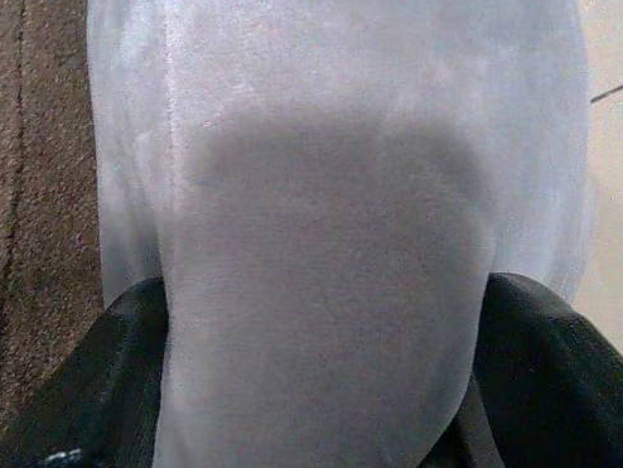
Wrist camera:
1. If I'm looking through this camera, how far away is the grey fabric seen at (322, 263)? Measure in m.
I'd say 0.075 m.
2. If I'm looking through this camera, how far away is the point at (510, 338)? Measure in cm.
Its depth is about 7.9 cm.
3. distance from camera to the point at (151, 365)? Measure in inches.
Around 2.8 in.
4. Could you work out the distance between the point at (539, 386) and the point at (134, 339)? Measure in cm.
Straight line: 5.7 cm.
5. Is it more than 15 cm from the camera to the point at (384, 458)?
Nope.
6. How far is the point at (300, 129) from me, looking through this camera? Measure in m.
Around 0.075 m.
